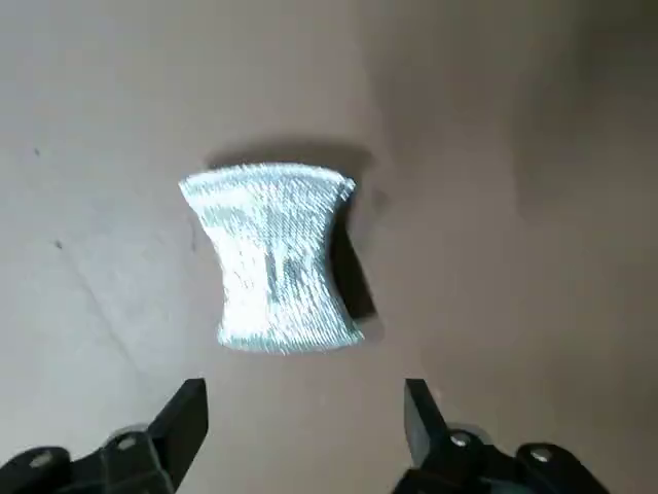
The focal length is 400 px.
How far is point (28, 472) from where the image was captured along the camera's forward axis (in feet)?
0.294

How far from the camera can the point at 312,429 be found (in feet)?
0.969

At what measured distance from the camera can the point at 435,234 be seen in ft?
0.800

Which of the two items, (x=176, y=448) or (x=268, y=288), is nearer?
(x=176, y=448)

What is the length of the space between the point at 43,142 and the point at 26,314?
118 mm

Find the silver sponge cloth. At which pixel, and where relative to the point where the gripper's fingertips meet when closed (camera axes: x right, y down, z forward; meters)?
(273, 257), offset (-0.025, -0.049, 0.081)

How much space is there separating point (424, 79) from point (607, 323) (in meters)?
0.201

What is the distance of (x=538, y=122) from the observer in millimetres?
221

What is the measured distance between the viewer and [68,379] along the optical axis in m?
0.282

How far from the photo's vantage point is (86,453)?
1.001ft

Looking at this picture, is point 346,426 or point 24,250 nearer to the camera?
point 24,250

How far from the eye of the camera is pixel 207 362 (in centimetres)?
27.7

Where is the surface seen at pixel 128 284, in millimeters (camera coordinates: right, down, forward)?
(-131, 23, 257)

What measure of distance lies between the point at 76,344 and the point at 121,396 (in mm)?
50

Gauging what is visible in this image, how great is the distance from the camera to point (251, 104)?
22.0 centimetres

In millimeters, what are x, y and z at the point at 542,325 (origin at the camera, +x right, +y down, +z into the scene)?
(142, 51, 265)

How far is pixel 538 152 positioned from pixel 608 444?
23.3 cm
